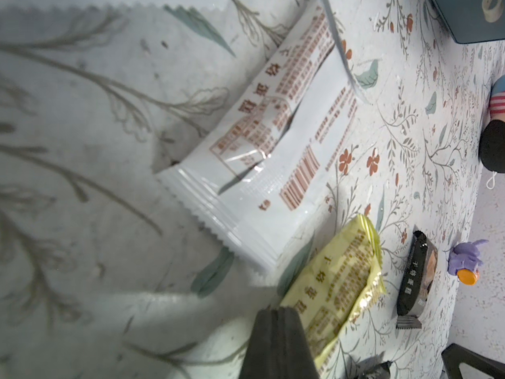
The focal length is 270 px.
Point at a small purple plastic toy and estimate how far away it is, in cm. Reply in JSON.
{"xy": [465, 261], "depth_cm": 40.8}
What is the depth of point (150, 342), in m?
0.073
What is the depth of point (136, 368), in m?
0.072
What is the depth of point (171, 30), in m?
0.068
